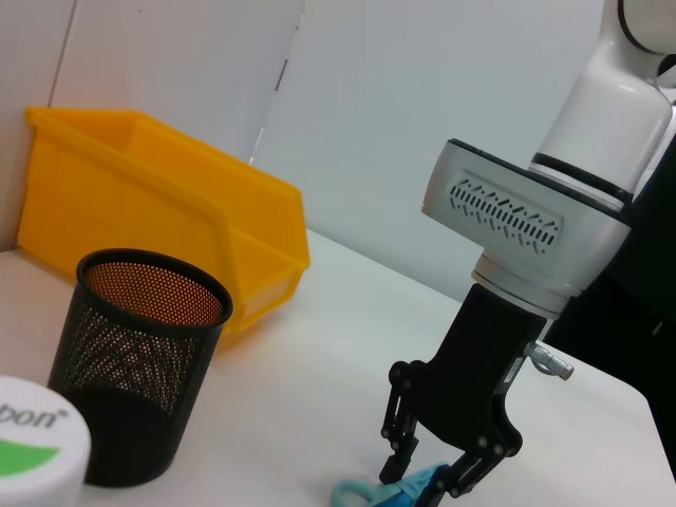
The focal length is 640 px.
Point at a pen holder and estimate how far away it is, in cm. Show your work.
Pixel: (136, 365)
Edge pixels: (104, 486), (163, 255)
Apparent size = √((163 − 104)² + (486 − 255)²) = 238 px
True size ≈ 12.9 cm
Depth = focal length × true size / apparent size = 640 × 12.9 / 238 = 34.7 cm
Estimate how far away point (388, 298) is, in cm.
76.4
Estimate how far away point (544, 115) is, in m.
0.80
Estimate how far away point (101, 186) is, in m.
0.49
